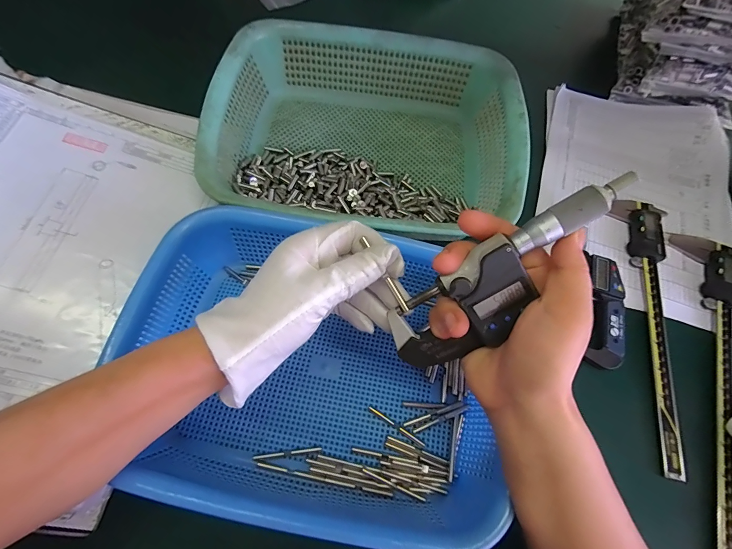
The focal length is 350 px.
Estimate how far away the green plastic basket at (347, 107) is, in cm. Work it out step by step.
Endpoints: (201, 109), (530, 144)
True size ≈ 34.3 cm
Size in the image = √((530 − 201)² + (144 − 109)²) = 331 px
Distance from the camera = focal length × true size ÷ size in the image = 350 × 34.3 ÷ 331 = 36.3 cm
